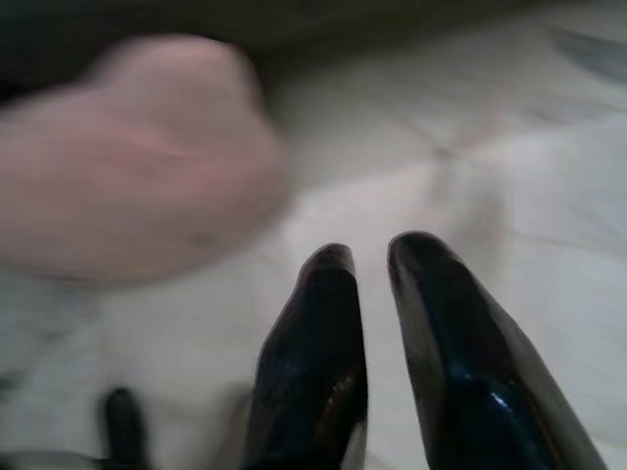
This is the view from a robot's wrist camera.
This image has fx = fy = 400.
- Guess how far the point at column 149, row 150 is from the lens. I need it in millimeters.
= 358
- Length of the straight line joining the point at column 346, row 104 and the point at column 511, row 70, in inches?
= 13
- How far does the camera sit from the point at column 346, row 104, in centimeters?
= 75
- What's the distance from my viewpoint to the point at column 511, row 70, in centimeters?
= 75
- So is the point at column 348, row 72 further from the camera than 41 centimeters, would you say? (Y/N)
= Y
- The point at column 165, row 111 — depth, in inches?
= 13
